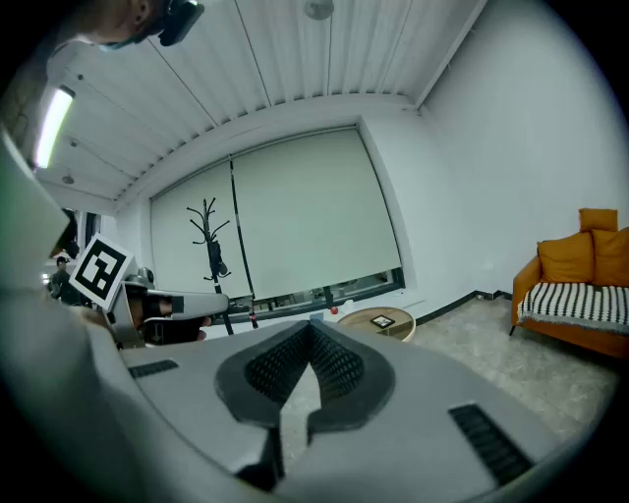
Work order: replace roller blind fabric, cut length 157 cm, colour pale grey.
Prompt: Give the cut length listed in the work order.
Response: 157 cm

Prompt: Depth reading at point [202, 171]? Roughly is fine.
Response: 1.6 m

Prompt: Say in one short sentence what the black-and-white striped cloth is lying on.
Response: The striped cloth is on the seat of the orange sofa.

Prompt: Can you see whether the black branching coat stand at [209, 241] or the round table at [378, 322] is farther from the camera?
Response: the black branching coat stand

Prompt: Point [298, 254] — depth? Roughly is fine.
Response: 1.6 m

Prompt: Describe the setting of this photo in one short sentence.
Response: It is an indoor room with white walls and a grey floor.

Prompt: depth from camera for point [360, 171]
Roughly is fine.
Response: 1.6 m

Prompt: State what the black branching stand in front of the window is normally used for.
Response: Hanging coats and bags

